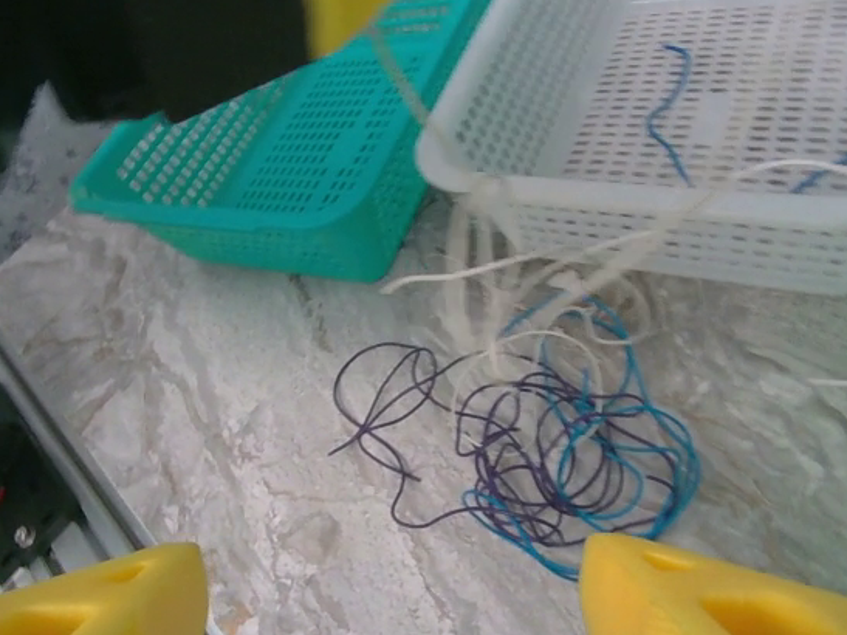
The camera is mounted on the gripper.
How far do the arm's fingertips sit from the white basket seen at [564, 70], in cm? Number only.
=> 44.1
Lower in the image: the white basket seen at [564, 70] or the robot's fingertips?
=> the robot's fingertips
